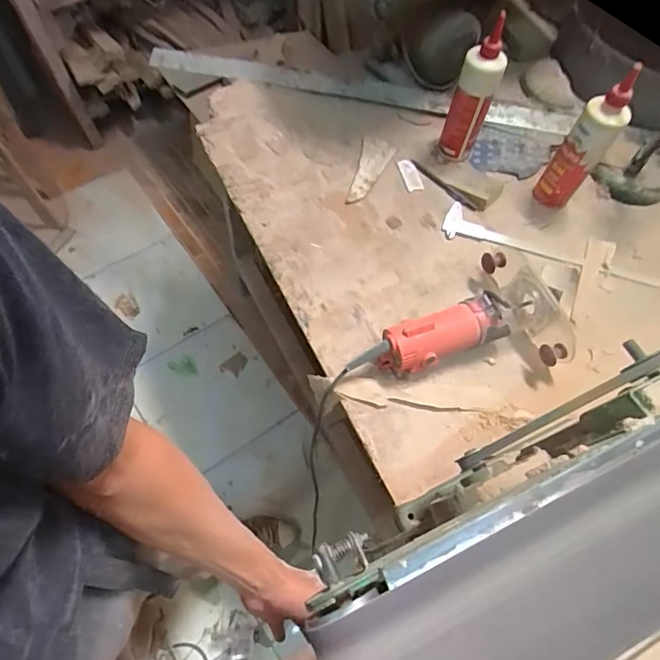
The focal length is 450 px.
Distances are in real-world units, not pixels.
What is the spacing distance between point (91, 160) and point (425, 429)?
1594 millimetres

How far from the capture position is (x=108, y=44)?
133.2cm

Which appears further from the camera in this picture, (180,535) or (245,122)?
(245,122)

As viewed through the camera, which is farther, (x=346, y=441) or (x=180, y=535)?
(x=346, y=441)

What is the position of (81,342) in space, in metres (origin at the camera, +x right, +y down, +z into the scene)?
(-0.153, 0.008, 0.274)

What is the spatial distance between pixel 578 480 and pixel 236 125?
0.789 metres

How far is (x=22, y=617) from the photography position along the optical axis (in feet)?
0.914

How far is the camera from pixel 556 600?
0.312 metres

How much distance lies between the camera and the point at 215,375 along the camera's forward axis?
4.566ft

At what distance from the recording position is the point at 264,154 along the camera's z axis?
833 millimetres

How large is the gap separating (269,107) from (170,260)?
784mm

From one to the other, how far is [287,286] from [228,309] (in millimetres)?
784

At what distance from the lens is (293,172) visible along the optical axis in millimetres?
831

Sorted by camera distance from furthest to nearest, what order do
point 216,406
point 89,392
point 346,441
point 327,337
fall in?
1. point 216,406
2. point 346,441
3. point 327,337
4. point 89,392

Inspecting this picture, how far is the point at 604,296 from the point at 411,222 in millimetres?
340

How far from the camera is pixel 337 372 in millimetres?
683

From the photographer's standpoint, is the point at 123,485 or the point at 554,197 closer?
the point at 123,485

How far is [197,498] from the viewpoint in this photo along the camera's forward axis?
0.412 m

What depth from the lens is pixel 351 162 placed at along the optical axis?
2.759ft

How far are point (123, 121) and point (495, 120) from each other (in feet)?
4.190

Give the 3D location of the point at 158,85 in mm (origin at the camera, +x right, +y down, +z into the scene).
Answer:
(-560, -799, 1480)

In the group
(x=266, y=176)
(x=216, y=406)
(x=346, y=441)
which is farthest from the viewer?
(x=216, y=406)

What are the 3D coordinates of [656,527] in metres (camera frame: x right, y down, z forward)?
(0.250, 0.152, 0.348)
